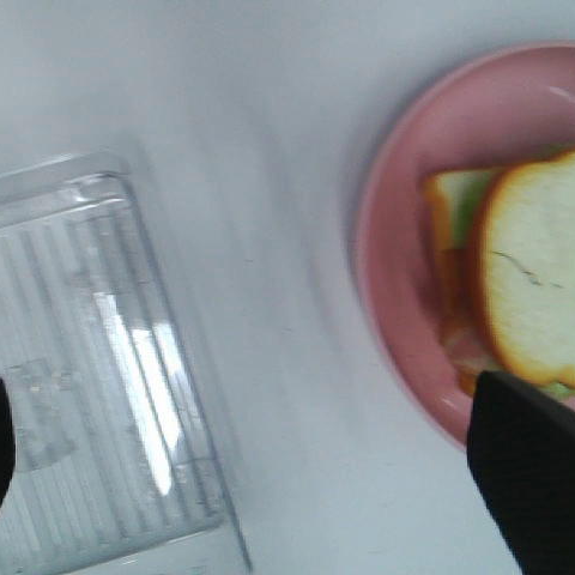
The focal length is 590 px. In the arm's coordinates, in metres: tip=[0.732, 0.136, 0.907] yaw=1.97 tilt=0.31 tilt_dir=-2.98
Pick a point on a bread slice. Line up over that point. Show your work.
Bread slice: at (548, 240)
Going straight down, the gripper lands at: (207, 300)
Offset right in the picture ≈ 0.141 m
Offset up in the picture ≈ 0.035 m
Picture right, in the arm's axes = (cos(yaw), sin(yaw)) = (cos(1.97), sin(1.97)) = (-0.389, 0.921)
Picture up, in the arm's axes = (-sin(yaw), cos(yaw)) = (-0.921, -0.389)
Move = offset right × picture right + offset up × picture up = 0.141 × (-0.389, 0.921) + 0.035 × (-0.921, -0.389) = (-0.087, 0.116) m
Goal = tip + move = (0.732, 0.136) + (-0.087, 0.116) = (0.645, 0.252) m
Distance to move = √((-0.087)² + 0.116²) = 0.145 m
Lined up before moving (within 0.02 m)? 0.145 ≥ 0.02, so no
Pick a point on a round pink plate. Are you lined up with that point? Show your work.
Round pink plate: at (526, 98)
Going straight down, the gripper lands at: (207, 300)
Offset right in the picture ≈ 0.156 m
Offset up in the picture ≈ 0.103 m
Picture right, in the arm's axes = (cos(yaw), sin(yaw)) = (cos(1.97), sin(1.97)) = (-0.389, 0.921)
Picture up, in the arm's axes = (-sin(yaw), cos(yaw)) = (-0.921, -0.389)
Move = offset right × picture right + offset up × picture up = 0.156 × (-0.389, 0.921) + 0.103 × (-0.921, -0.389) = (-0.156, 0.104) m
Goal = tip + move = (0.732, 0.136) + (-0.156, 0.104) = (0.576, 0.240) m
Distance to move = √((-0.156)² + 0.104²) = 0.187 m
Lined up (within 0.02 m)? 0.187 ≥ 0.02, so no
